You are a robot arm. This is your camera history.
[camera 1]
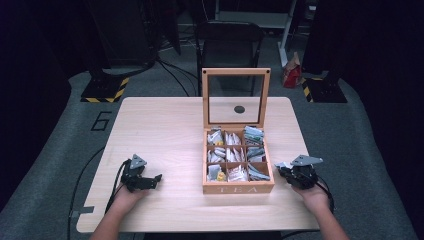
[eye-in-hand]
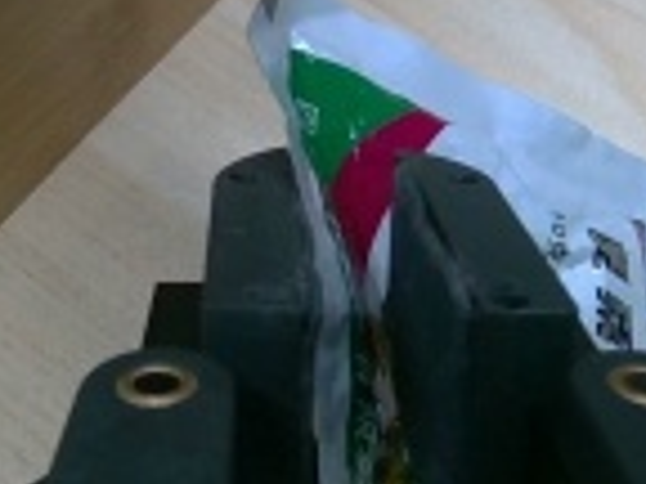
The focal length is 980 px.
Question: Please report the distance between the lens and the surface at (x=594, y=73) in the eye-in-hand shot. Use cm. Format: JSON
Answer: {"value_cm": 15.5}

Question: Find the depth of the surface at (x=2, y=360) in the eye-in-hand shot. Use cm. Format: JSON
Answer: {"value_cm": 12.7}

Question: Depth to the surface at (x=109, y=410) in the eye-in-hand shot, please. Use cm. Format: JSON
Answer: {"value_cm": 6.5}

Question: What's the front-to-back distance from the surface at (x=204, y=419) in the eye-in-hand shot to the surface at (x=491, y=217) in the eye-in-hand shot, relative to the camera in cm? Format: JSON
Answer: {"value_cm": 2.0}

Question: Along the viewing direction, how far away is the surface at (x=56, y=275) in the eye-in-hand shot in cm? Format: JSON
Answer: {"value_cm": 13.2}

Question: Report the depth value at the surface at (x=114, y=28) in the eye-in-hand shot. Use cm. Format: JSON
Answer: {"value_cm": 12.9}

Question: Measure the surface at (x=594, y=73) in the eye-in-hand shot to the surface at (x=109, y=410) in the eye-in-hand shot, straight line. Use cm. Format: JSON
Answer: {"value_cm": 11.2}

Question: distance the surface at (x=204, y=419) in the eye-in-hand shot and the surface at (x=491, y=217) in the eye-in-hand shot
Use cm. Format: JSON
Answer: {"value_cm": 3.3}

